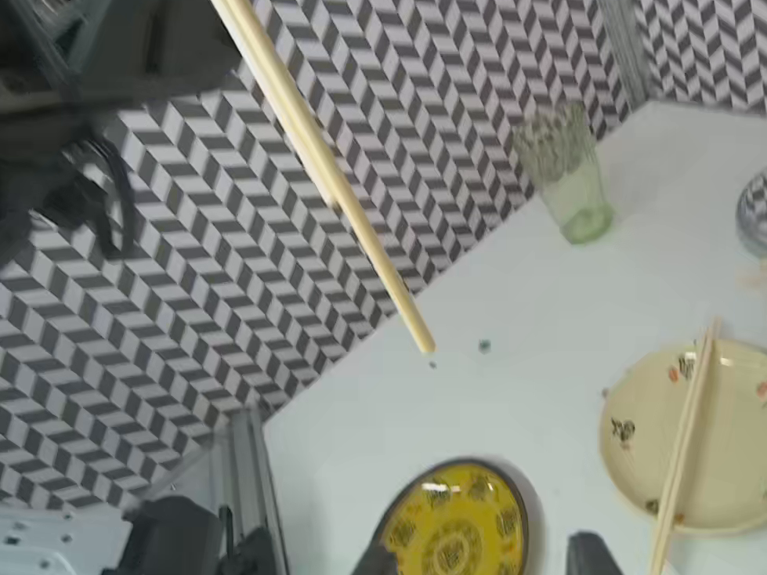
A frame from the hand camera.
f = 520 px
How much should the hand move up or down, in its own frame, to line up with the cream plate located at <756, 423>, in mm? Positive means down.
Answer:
183
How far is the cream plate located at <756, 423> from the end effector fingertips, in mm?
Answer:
377
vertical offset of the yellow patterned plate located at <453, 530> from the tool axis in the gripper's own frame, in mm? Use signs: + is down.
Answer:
289
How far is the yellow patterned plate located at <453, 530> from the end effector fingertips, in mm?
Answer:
374
